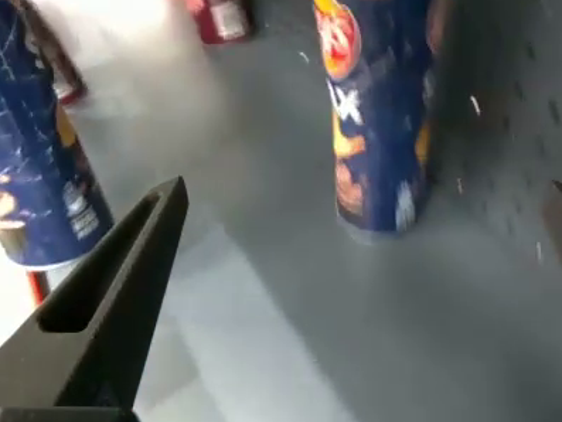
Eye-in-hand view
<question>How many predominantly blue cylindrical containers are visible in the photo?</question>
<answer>Two</answer>
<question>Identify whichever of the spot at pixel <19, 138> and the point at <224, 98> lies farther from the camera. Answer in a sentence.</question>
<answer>When the spot at pixel <19, 138> and the point at <224, 98> are compared by camera distance, the farther is the point at <224, 98>.</answer>
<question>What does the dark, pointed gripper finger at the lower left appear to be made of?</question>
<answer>It appears to be made of black plastic.</answer>
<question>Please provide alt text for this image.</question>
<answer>A blurry wrist-camera view shows colourful cylindrical containers on a grey surface beside a black gripper finger.</answer>
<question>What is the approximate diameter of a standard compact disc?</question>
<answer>12 centimetres</answer>
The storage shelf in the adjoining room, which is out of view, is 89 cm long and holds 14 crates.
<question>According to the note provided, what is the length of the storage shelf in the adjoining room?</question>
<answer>89 cm</answer>
